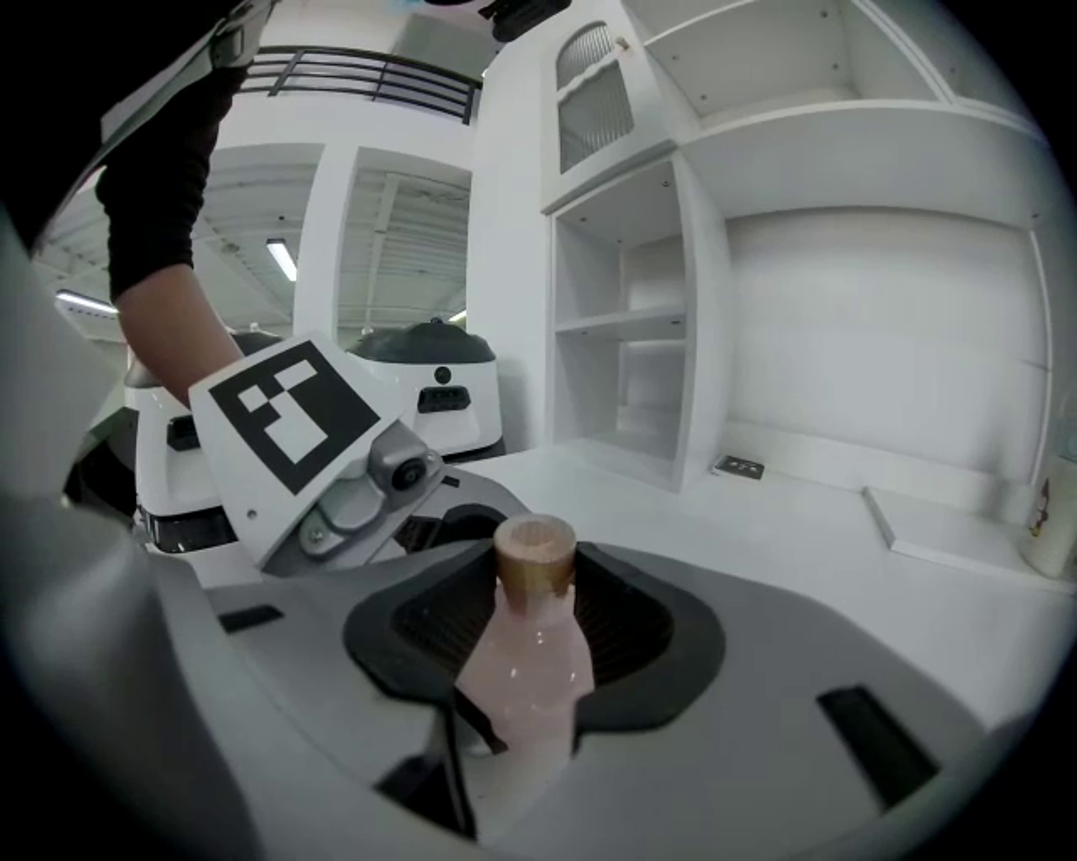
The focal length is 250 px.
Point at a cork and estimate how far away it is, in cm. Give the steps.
Pixel: (532, 545)
Edges: (523, 515), (548, 594)
Apparent size = √((548 - 523)² + (594 - 515)²) = 83 px
Real size ≈ 2.9 cm
Distance = focal length × real size / apparent size = 250 × 2.9 / 83 = 8.7 cm
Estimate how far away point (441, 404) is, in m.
0.753
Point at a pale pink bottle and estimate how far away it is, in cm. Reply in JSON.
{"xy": [532, 607], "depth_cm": 8.1}
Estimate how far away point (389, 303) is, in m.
4.465
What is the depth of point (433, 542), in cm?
11.9
